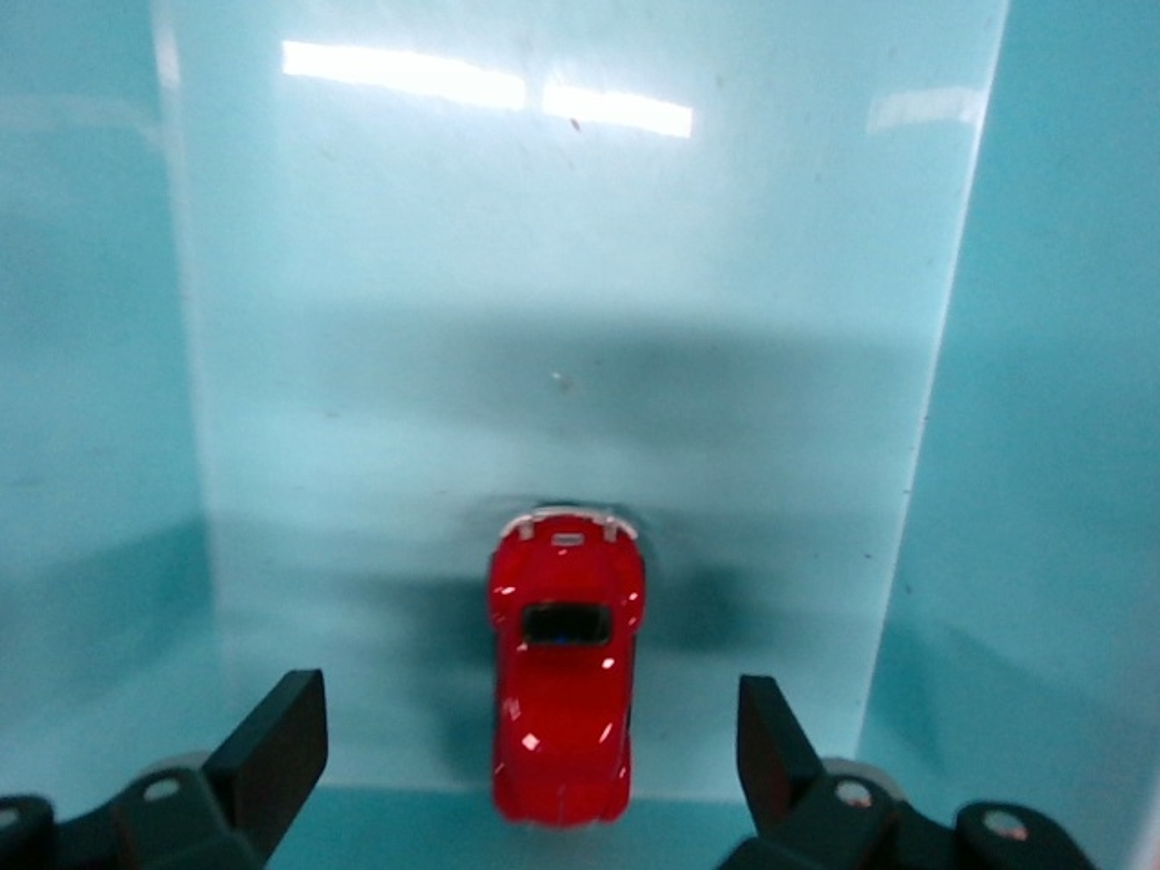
Could you tell me the width of the red beetle toy (mm)? Tell me briefly.
Something like 38 mm.
The red beetle toy — real length (mm)? Tell me briefly.
Roughly 94 mm.
Please tell me the depth of the blue box as seen from the camera. Answer in mm. Tell me briefly.
Roughly 198 mm from the viewpoint.
